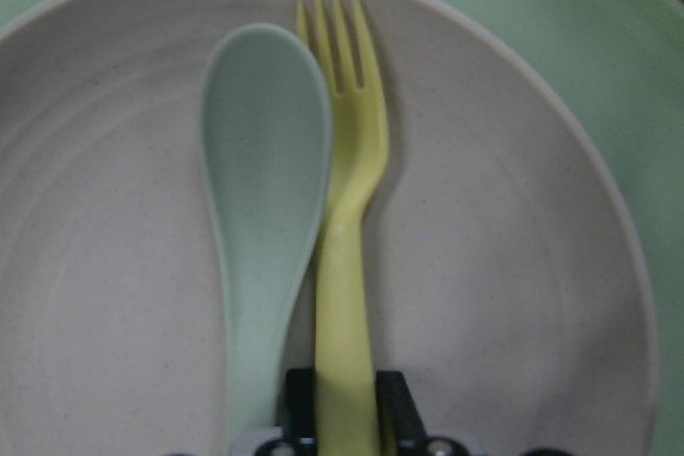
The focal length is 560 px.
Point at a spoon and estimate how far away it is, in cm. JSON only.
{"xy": [266, 111], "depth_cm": 15.8}
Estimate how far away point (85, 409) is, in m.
0.16
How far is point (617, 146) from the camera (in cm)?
16.9
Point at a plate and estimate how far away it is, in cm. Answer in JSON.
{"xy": [71, 357], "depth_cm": 16.4}
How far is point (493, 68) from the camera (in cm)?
15.2
